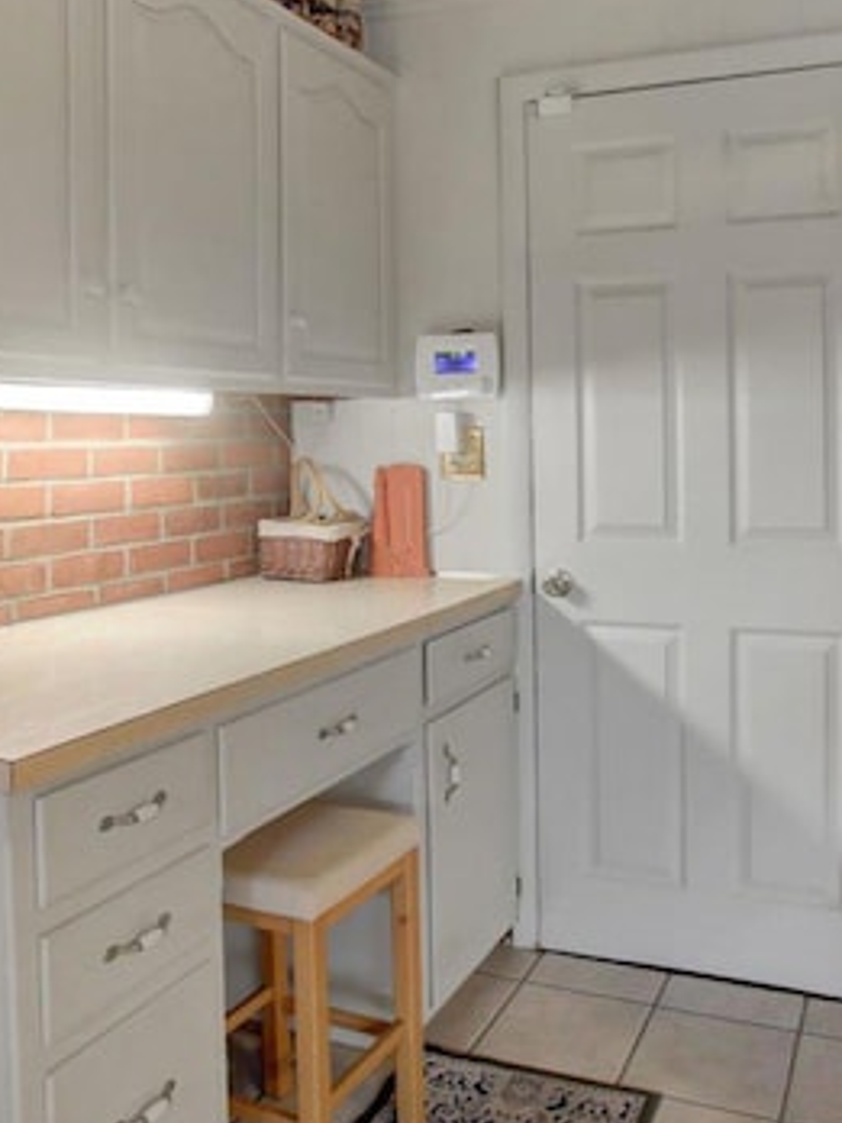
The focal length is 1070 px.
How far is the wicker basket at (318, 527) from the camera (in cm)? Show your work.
Edges: (310, 458), (310, 583)
True size ≈ 29.7 cm
Size in pixels = 583 - 458 = 125 px
Depth = focal length * true size / size in pixels = 1070 * 29.7 / 125 = 254.2 cm
